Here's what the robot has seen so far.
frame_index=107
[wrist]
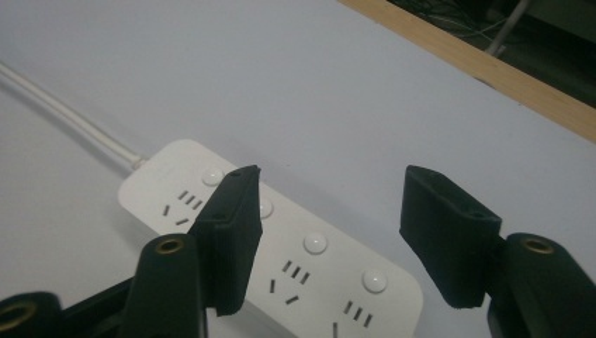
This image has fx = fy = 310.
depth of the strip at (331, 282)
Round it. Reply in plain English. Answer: It's 7in away.
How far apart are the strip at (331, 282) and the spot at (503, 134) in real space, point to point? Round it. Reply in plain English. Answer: It comes to 10in.
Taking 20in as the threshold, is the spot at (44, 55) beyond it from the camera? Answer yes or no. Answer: no
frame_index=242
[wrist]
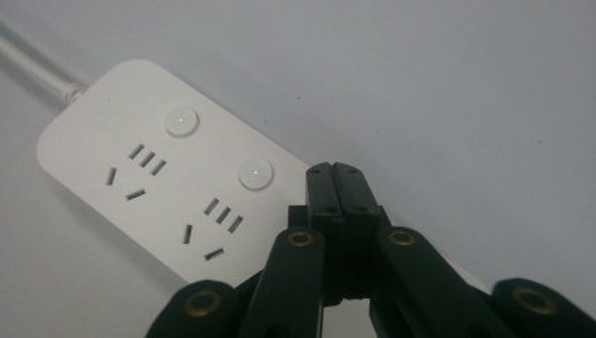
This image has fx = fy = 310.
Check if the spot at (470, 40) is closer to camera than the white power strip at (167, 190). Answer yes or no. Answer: no
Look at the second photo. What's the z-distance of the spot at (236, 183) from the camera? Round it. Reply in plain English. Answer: The camera is 5in from the spot at (236, 183).
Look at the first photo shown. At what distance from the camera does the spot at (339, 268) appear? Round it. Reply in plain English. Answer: That's 7in.
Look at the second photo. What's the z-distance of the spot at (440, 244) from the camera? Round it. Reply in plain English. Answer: Roughly 6in.
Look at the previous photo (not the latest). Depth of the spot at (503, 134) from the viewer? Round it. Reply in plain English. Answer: I'd estimate 12in.
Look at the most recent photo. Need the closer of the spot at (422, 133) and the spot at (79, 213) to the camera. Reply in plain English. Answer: The spot at (79, 213), I think.
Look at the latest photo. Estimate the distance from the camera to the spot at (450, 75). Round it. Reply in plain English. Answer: Close to 7in.
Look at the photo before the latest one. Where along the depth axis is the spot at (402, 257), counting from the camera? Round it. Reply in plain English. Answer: It's 9in away.
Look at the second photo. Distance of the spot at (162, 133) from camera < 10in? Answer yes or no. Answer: yes
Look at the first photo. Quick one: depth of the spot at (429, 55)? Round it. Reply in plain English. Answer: Around 14in.
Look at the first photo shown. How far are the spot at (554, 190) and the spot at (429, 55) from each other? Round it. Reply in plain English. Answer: About 8in, straight-line.
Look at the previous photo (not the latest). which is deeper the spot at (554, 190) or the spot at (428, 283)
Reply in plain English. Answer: The spot at (554, 190) is farther.
